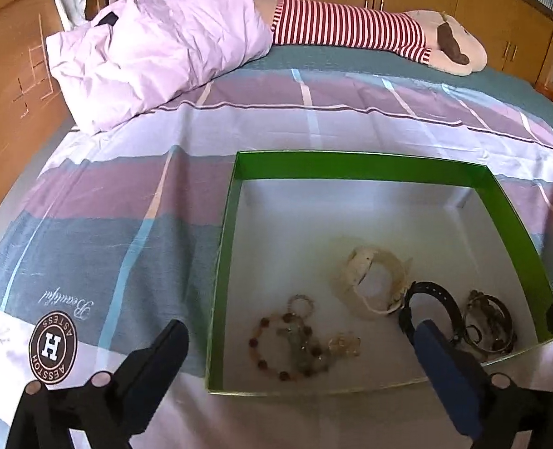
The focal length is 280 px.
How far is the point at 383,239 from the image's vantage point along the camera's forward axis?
0.274 metres

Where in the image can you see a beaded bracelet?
[284,347]

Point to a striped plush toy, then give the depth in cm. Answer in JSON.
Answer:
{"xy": [368, 34], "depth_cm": 73.6}

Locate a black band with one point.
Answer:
[434, 306]

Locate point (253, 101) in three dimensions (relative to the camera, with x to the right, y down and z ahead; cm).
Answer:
(-4.5, -22.8, 48.2)

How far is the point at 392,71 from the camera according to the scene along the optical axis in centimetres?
62.7

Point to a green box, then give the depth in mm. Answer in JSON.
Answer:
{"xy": [359, 166], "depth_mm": 262}

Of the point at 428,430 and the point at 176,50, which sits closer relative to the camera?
the point at 428,430

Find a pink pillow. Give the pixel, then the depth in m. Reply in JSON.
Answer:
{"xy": [155, 55], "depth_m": 0.446}

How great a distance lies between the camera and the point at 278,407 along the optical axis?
17.8cm

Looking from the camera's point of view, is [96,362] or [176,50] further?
[176,50]

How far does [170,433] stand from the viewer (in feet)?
0.530

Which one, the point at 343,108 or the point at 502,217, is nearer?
the point at 502,217

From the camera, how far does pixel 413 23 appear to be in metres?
0.701

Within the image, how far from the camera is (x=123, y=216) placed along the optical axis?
30.9 centimetres

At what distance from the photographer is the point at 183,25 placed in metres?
0.476

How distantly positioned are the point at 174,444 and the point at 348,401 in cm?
14.2

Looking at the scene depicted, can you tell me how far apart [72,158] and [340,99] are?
514 millimetres

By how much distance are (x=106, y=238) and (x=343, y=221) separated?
275 mm

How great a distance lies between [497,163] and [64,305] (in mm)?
670

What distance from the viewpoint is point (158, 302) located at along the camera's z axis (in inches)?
9.29

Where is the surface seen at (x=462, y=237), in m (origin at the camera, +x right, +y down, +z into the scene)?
(0.215, 0.012, 0.271)

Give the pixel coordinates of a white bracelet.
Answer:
(373,279)
